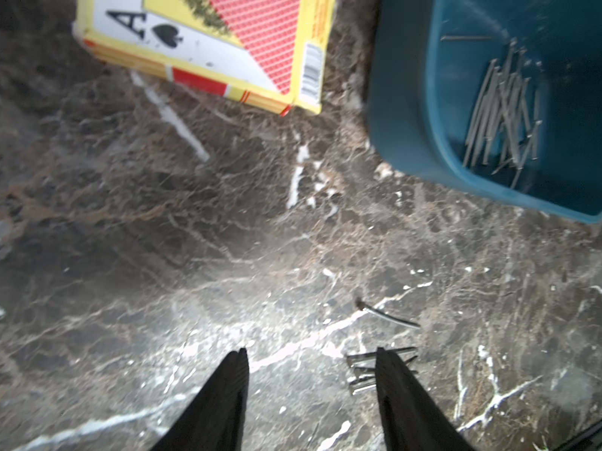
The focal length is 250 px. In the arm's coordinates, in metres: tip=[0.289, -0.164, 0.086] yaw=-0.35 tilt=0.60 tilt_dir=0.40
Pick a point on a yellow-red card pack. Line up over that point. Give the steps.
Yellow-red card pack: pixel (232, 51)
Going straight down, the gripper lands at: (262, 297)
Offset right in the image ≈ -0.019 m
Offset up in the image ≈ 0.124 m
Image right, in the arm's axes = (cos(yaw), sin(yaw)) = (cos(-0.35), sin(-0.35)) = (0.939, -0.343)
Image up, in the arm's axes = (-sin(yaw), cos(yaw)) = (0.343, 0.939)
Move = offset right × image right + offset up × image up = -0.019 × (0.939, -0.343) + 0.124 × (0.343, 0.939) = (0.025, 0.123) m
Target = tip + move = (0.289, -0.164) + (0.025, 0.123) = (0.314, -0.041) m
Distance to move = √(0.025² + 0.123²) = 0.126 m
Lined up already (within 0.02 m)? 0.126 ≥ 0.02, so no
